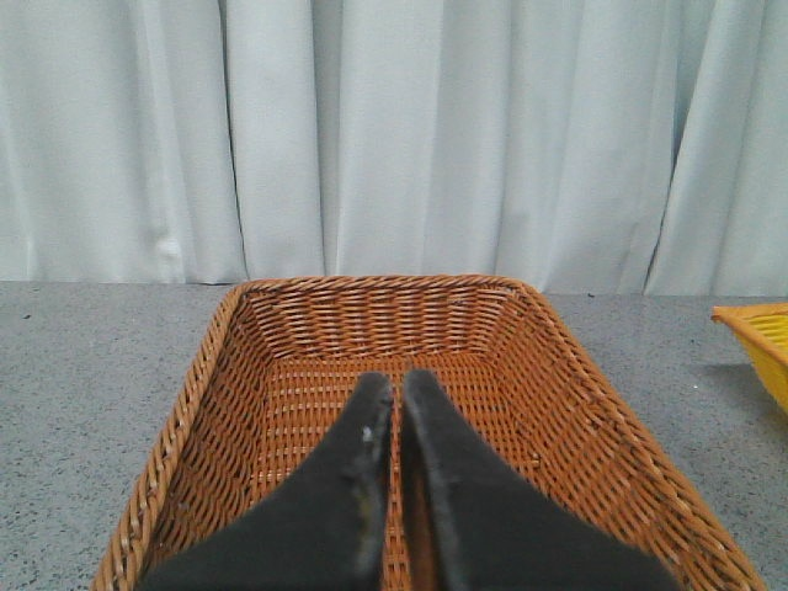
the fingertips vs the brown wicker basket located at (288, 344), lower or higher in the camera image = lower
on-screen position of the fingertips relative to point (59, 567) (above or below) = above
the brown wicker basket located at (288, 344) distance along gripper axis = 13in
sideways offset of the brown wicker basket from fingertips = left 3in
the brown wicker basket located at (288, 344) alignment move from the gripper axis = left 3in, down 6in
